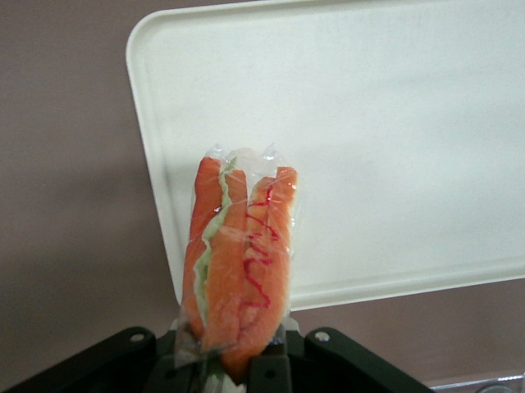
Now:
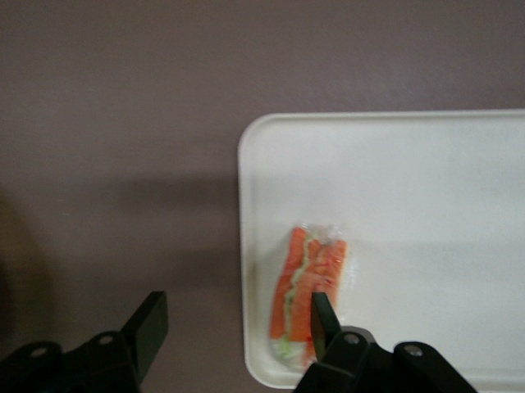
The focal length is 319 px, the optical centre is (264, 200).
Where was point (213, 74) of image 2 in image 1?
out of view
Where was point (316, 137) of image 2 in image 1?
[214, 38]
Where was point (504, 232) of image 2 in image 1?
[425, 127]
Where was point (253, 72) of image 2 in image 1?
out of view
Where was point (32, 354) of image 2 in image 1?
on the gripper
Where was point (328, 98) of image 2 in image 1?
out of view
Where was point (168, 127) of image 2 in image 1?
[37, 40]
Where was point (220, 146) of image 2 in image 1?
[105, 60]
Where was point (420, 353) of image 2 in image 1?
on the gripper
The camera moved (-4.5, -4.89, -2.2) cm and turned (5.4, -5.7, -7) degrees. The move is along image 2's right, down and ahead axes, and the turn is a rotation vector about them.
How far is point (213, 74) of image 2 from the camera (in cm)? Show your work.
Same point in image 1: out of view, so can't triangulate
Estimated depth ≈ 27.8 cm
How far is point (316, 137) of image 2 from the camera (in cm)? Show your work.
Same point in image 1: (214, 38)
Lens distortion: small
Corrected for the turn = (214, 38) rotated by (-5.4, 5.7, 7) degrees = (265, 72)
Disparity in y = 72 − 137 = -65 px
Pixels from centre = 72 − 200 = -128 px
Depth = (focal length × move down − pixels from centre × move ahead) ÷ disparity = (319 × (-4.89) − (-128) × (-2.2)) ÷ (-65) = (-1559.91 − 281.6) ÷ (-65) = -1841.51 ÷ (-65) = 28.3 cm
